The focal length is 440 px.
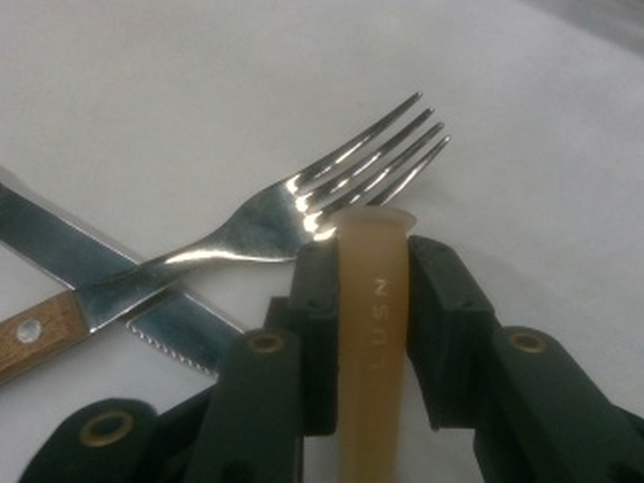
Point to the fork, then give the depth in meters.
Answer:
[290,216], 0.125 meters

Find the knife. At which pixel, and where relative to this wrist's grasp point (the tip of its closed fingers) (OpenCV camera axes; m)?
(37, 236), offset (-0.094, -0.010, 0.015)

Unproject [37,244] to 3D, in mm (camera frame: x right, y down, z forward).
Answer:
(-82, 1, 126)

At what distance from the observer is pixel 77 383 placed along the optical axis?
0.385 feet

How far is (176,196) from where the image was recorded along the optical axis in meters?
0.13

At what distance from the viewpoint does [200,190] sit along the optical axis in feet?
0.43

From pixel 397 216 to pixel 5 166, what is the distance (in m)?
0.12

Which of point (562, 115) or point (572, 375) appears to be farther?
point (562, 115)

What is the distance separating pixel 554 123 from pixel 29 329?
157 millimetres

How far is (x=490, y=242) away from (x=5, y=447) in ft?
0.46

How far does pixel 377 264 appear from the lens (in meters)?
0.08

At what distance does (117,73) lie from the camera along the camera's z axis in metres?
0.14

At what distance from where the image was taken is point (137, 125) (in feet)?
0.46

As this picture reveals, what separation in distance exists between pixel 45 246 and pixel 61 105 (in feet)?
0.16

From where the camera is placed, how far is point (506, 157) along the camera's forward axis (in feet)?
0.42

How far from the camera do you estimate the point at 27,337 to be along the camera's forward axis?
110 mm

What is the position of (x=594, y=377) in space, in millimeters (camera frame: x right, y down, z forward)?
(71, 35, 111)

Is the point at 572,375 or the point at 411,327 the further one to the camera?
the point at 411,327
